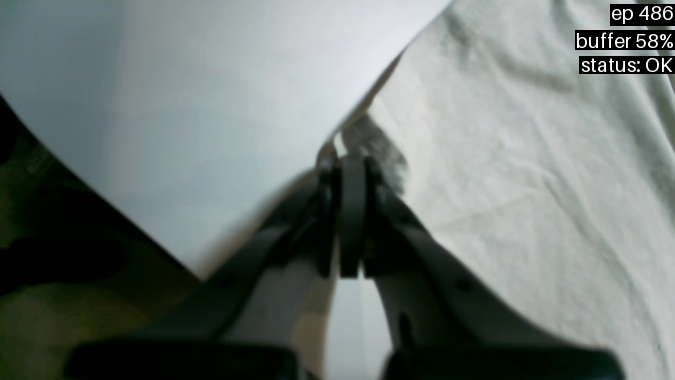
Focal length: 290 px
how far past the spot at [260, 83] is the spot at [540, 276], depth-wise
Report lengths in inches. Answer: 1.3 in
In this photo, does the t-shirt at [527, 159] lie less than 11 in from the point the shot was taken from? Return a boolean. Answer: true
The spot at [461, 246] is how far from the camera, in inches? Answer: 6.5 in
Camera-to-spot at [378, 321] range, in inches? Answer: 6.1 in
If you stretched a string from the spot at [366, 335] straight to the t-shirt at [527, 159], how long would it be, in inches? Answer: 5.6 in
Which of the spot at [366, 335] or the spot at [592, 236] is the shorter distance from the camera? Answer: the spot at [366, 335]
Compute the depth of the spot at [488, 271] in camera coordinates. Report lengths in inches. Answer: 6.6 in
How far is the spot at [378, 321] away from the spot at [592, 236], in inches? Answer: 5.9 in
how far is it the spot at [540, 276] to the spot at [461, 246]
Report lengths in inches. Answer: 2.3 in
